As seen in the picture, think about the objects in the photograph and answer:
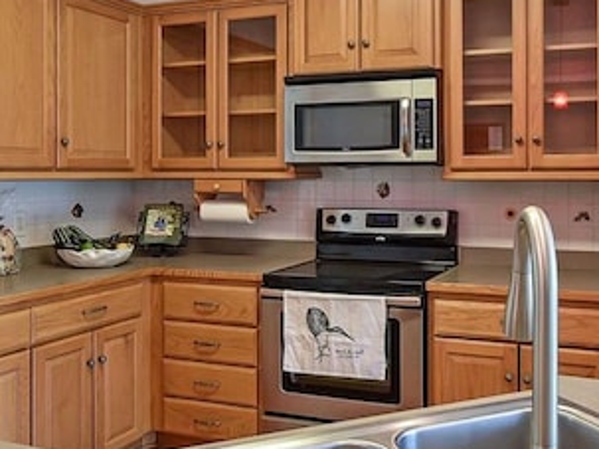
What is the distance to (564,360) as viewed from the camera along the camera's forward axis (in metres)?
2.57

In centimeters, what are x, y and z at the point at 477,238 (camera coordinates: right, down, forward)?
(81, 6, 324)

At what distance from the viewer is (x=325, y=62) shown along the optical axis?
310 cm

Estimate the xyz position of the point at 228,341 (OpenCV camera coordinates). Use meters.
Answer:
(-0.30, 0.49, 3.09)

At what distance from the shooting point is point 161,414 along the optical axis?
3248 mm

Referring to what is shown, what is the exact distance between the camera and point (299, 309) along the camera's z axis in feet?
9.54

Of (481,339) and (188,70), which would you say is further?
(188,70)

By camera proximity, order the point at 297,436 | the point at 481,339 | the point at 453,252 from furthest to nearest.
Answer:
the point at 453,252 → the point at 481,339 → the point at 297,436

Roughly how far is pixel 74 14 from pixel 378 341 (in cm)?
191

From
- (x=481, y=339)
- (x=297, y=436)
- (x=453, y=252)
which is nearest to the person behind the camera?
(x=297, y=436)

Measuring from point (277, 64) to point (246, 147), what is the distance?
1.40 feet

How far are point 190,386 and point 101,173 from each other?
3.43 feet

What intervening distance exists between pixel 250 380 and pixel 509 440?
1.97 meters

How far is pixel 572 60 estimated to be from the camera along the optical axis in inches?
109

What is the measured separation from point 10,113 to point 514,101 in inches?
79.2

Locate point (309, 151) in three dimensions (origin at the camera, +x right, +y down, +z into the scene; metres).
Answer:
(0.05, -0.33, 3.16)

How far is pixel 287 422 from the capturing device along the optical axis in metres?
3.00

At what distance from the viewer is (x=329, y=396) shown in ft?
9.53

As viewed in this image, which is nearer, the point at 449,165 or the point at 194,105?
the point at 449,165

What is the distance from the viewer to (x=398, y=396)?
280 centimetres

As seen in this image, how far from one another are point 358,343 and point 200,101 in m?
1.46

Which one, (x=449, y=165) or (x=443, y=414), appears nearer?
(x=443, y=414)

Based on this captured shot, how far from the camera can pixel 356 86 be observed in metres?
3.03
